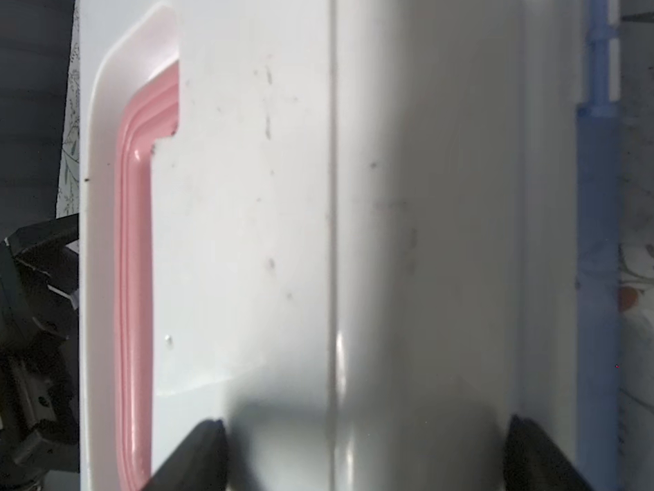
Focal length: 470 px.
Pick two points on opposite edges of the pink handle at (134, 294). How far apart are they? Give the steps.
Actual span ≈ 11.5 cm
Edge pixels: (120, 480), (152, 79)
Span in the image = √((152 - 120)² + (480 - 79)²) = 402 px
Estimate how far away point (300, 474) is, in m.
0.077
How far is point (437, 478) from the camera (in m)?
0.077
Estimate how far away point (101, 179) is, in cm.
14.4
